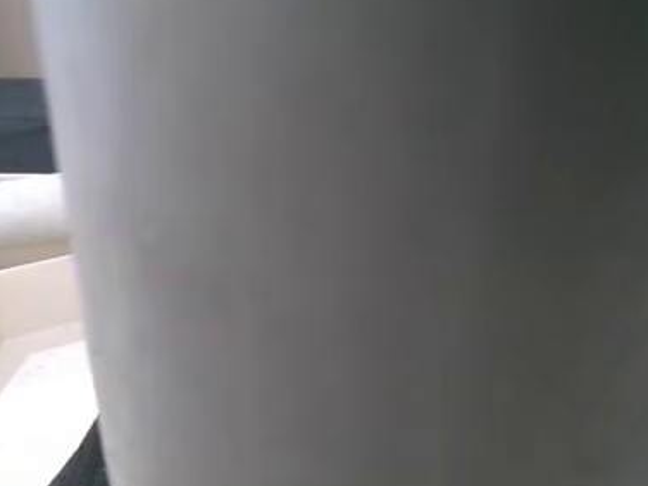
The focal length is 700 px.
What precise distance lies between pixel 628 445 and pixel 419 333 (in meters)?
0.019

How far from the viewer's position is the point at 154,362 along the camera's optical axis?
0.194 feet

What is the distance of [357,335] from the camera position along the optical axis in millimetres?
54

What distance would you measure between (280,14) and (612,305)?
0.107ft

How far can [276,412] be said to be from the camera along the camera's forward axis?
5.6cm

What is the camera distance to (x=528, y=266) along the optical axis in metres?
0.053

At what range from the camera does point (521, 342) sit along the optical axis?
2.13 inches

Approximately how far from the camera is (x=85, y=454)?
0.229 feet

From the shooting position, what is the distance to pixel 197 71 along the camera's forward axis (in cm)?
5.3

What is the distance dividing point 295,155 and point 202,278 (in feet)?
0.041

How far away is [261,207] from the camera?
5.3 centimetres

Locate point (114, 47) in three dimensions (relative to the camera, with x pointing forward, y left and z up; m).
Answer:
(0.055, 0.017, 0.016)

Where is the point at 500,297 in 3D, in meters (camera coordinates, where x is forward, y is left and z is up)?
(0.053, -0.013, -0.004)

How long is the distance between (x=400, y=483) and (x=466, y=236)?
0.021 meters

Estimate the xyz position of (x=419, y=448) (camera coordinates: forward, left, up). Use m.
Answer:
(0.056, -0.008, -0.017)

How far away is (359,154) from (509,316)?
17 mm

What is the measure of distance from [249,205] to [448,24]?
19 mm

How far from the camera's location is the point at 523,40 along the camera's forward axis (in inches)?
1.98
